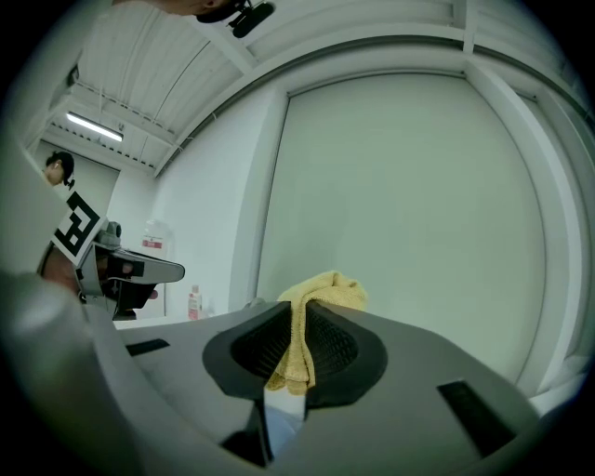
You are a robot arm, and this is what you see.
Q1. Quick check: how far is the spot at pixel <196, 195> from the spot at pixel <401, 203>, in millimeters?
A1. 1329 millimeters or so.

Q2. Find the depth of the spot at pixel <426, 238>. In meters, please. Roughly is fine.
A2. 0.42 meters from the camera.

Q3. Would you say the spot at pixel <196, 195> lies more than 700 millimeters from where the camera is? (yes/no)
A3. yes

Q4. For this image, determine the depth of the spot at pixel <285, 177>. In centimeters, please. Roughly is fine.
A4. Approximately 76 centimeters.

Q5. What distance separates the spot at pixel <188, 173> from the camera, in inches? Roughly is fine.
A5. Approximately 49 inches.

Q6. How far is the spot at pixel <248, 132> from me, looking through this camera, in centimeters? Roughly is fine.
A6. About 78 centimeters from the camera.

